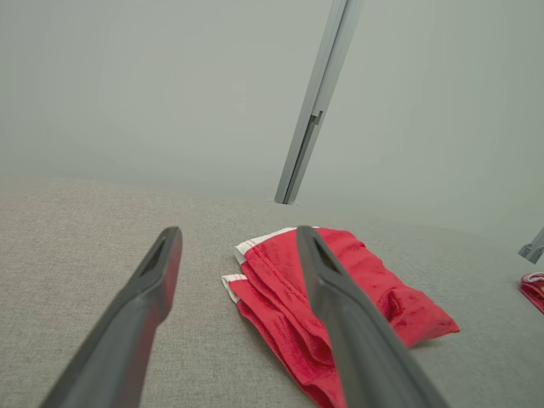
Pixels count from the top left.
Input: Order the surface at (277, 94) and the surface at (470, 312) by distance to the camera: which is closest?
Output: The surface at (470, 312).
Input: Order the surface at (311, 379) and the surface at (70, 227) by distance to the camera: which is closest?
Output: The surface at (311, 379).
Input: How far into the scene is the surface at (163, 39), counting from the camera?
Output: About 57.3cm.
